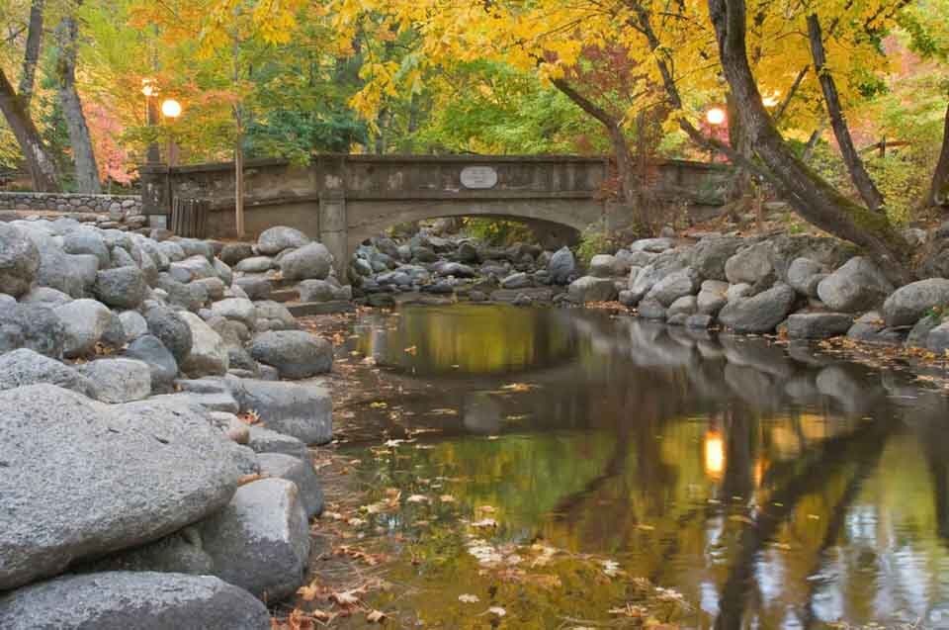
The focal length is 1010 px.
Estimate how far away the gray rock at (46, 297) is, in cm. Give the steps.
Opposite edges: (26, 294), (71, 300)
Real size: about 34.7 cm
Size in pixels = sqrt((71 - 26)^2 + (300 - 294)^2) = 45 px
Distance from the camera = focal length * real size / size in pixels = 1010 * 34.7 / 45 = 778.8 cm
